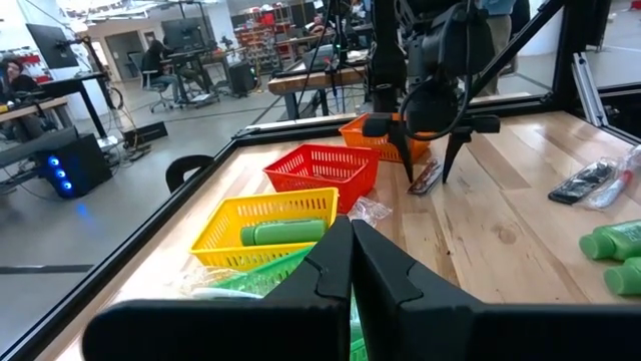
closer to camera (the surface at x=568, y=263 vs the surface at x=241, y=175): the surface at x=568, y=263
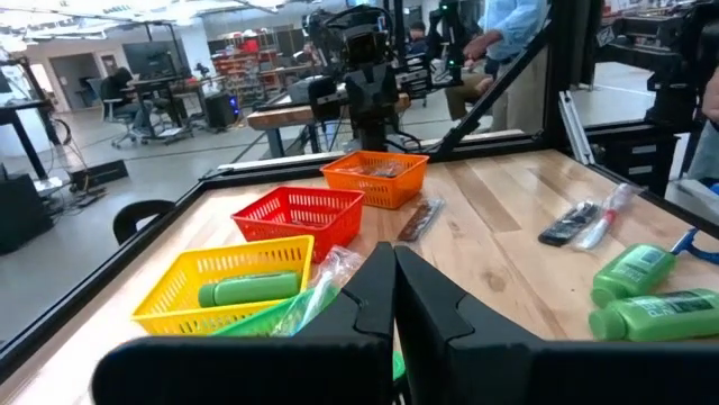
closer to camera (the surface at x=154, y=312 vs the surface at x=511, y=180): the surface at x=154, y=312
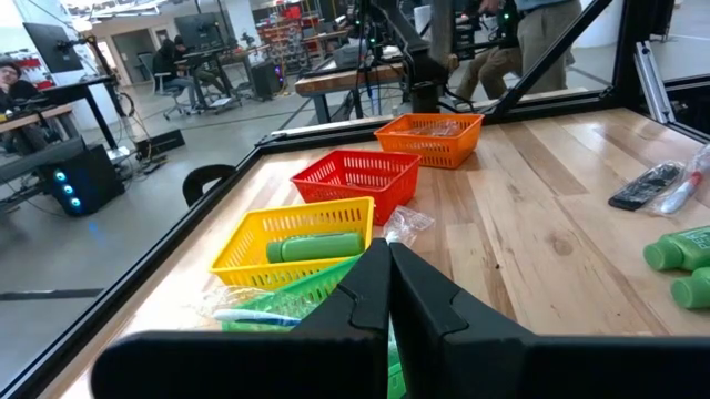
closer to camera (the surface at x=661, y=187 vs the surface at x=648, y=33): the surface at x=661, y=187
